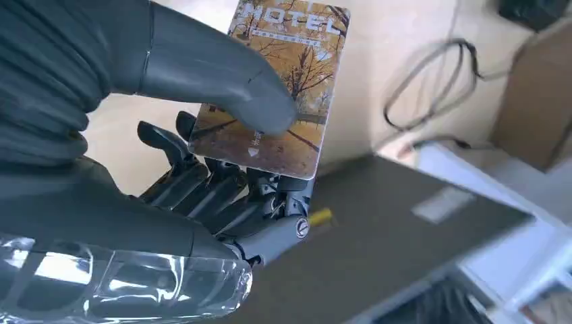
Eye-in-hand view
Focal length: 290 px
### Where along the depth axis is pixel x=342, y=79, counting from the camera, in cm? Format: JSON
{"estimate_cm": 38.9}

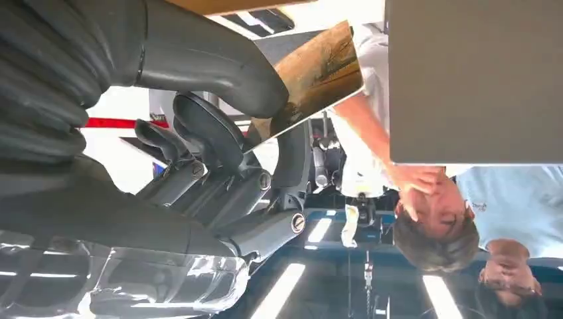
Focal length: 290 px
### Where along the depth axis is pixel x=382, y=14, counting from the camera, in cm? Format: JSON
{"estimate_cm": 50.1}

